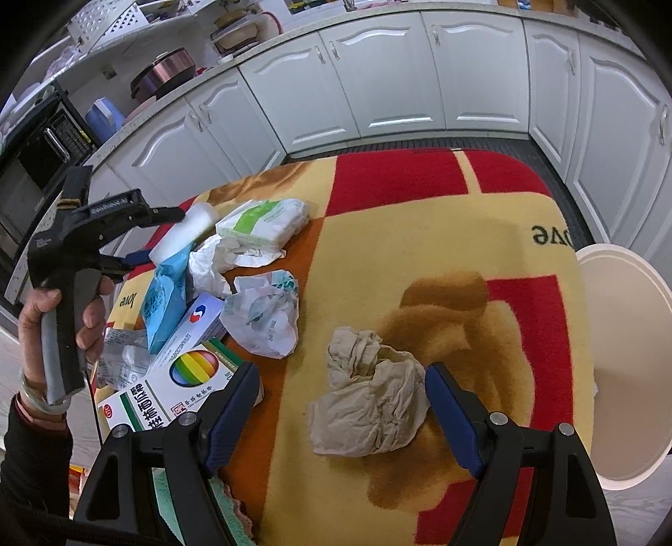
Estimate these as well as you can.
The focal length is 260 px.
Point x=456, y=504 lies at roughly 9.0 centimeters from the camera.
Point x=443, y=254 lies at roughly 16.3 centimeters from the camera.
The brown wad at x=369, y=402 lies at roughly 9.7 centimeters from the camera.
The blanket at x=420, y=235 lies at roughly 17.8 centimeters from the camera.
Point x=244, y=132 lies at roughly 100.2 centimeters from the camera.
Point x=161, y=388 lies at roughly 12.1 centimeters from the camera.
